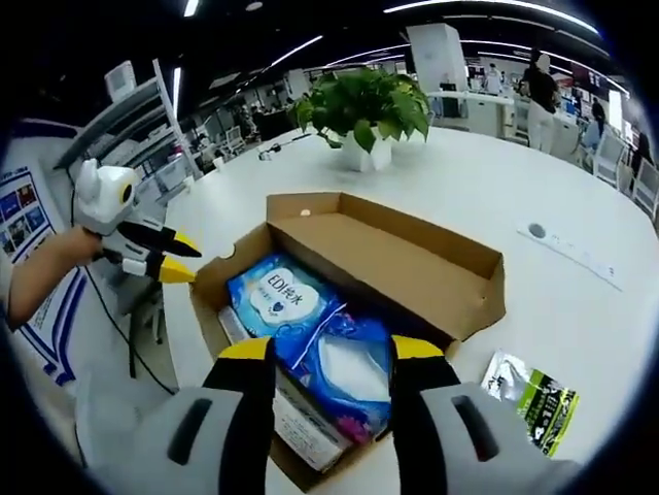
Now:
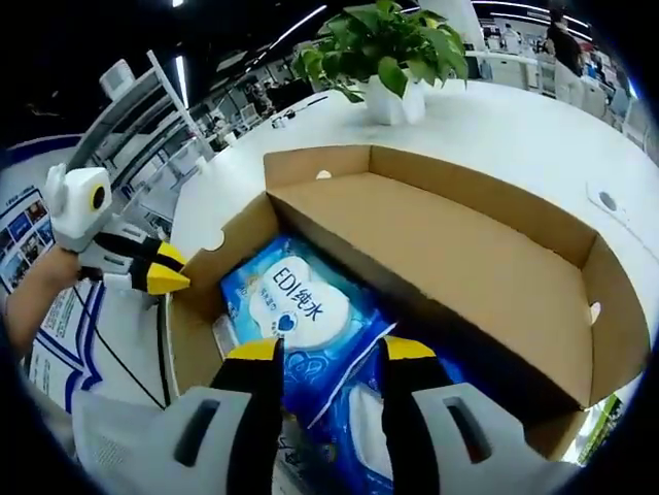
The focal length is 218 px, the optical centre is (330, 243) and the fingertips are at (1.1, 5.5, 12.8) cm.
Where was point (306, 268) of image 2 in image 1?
[290, 275]
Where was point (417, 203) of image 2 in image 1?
[369, 236]
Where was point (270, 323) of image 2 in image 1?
[267, 307]
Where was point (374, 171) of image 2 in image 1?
[341, 212]
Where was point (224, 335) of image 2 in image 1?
[229, 320]
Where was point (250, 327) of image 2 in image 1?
[251, 313]
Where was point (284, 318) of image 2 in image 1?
[277, 304]
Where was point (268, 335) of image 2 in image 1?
[265, 316]
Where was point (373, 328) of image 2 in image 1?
[332, 306]
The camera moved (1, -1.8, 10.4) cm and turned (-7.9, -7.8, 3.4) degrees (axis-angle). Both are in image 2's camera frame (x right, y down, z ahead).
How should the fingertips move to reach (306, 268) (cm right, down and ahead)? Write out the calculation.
Same point in image 1: (290, 275)
Lens distortion: small
With the camera's turn undone = (290, 275) rotated by (7.9, 7.8, -3.4) degrees = (321, 246)
Parallax in y = 246 - 268 = -22 px
Pixels from centre = 246 - 243 = 3 px
Depth = (focal length * move down - pixels from centre * move ahead) / parallax = (218 * (-1.8) - 3 * 10.4) / (-22) = (-392.4 - 31.2) / (-22) = -423.6 / (-22) = 19.3 cm
Right of the camera = (x - centre x) * depth / focal length = (306 - 330) * 19.3 / 218 = -2.1 cm
Down from the camera = (y - centre y) * depth / focal length = (268 - 243) * 19.3 / 218 = 2.2 cm
Offset = (right, down, depth) - fingertips = (-2.1, 2.2, 19.3) - (1.1, 5.5, 12.8) = (-3.2, -3.3, 6.5) cm
If I closed now, would that point be between the fingertips? no
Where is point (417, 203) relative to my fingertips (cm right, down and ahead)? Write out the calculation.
Same point in image 1: (369, 236)
Lens distortion: too large to triangulate
Depth by eye ≈ 18.8 cm
Right of the camera ≈ 8.1 cm
Down from the camera ≈ -3.7 cm
Offset = (right, down, depth) - fingertips = (8.1, -3.7, 18.8) - (1.1, 5.5, 12.8) = (7.0, -9.2, 6.0) cm
If I closed now, would that point be between the fingertips? no
